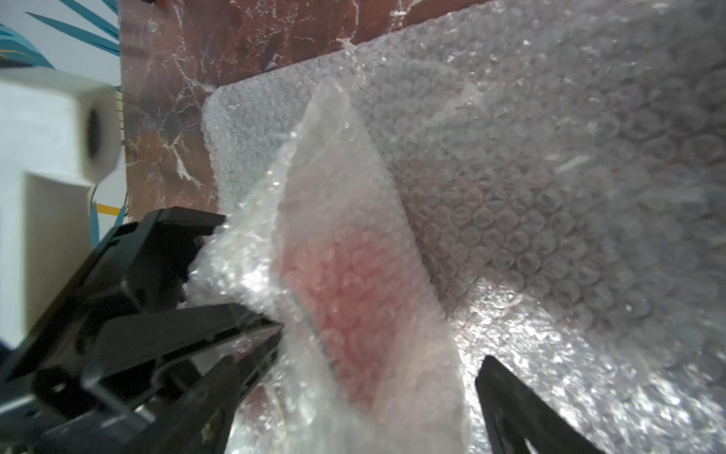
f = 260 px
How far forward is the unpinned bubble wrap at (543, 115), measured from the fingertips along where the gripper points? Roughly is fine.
6 centimetres.

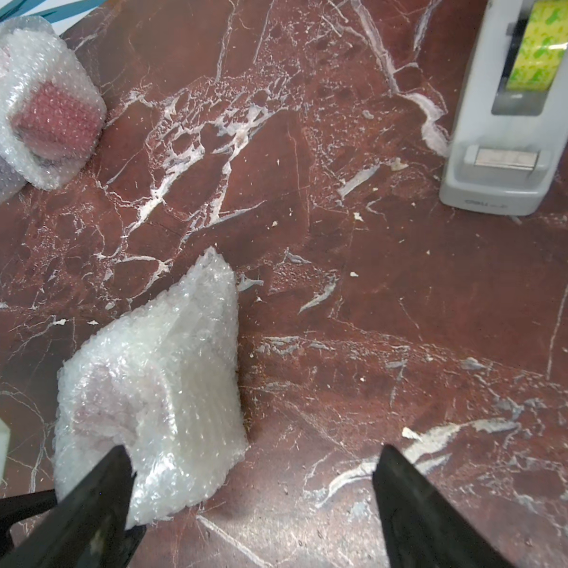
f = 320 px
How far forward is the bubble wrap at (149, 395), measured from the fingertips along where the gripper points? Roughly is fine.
8 centimetres.

